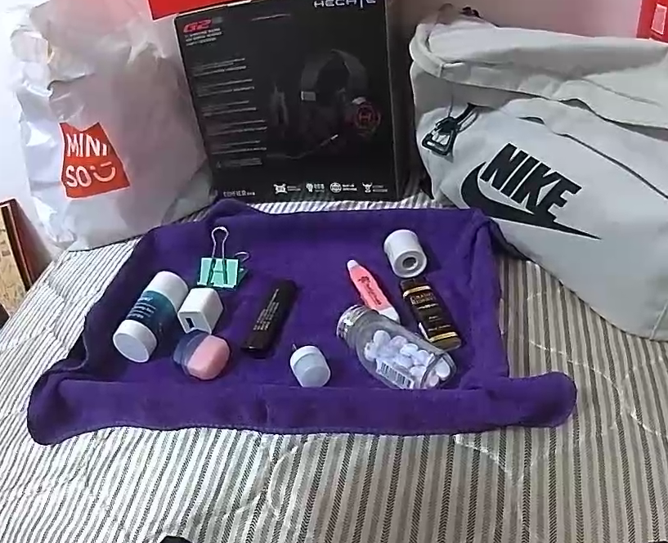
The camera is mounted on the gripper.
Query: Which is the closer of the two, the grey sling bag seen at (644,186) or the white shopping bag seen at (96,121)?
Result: the grey sling bag
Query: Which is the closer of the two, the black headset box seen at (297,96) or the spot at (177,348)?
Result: the spot at (177,348)
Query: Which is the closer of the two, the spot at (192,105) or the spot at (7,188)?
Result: the spot at (192,105)
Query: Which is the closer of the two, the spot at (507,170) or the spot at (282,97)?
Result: the spot at (507,170)
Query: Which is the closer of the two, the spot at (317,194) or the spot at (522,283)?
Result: the spot at (522,283)
